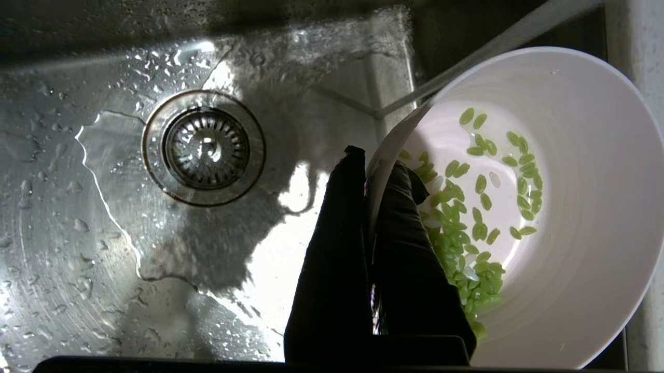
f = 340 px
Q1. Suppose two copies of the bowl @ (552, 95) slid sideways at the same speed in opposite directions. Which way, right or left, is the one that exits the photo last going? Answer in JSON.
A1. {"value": "left"}

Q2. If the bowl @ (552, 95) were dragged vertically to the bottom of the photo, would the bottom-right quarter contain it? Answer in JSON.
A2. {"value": "yes"}

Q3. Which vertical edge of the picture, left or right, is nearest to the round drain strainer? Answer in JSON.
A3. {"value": "left"}

